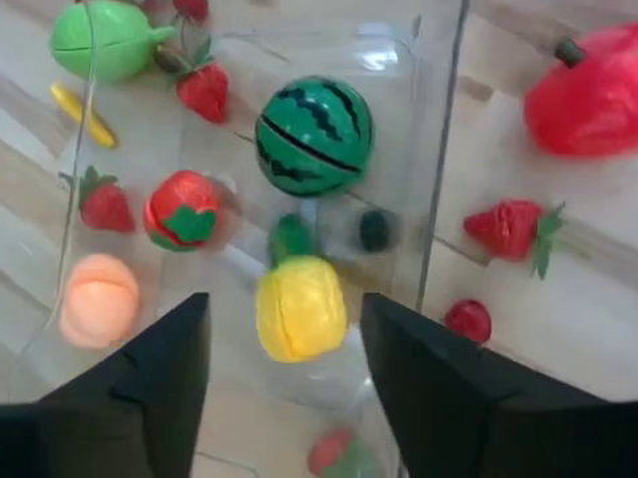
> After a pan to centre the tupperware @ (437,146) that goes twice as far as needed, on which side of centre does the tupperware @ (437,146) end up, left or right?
left
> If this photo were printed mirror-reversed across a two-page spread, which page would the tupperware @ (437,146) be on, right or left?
left
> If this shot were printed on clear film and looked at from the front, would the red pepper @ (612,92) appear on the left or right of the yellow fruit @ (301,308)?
right
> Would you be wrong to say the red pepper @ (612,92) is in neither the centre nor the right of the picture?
yes
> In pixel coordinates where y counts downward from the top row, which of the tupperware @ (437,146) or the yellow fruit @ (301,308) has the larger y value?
the yellow fruit
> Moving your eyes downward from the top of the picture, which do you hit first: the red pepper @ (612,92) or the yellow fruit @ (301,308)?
the red pepper
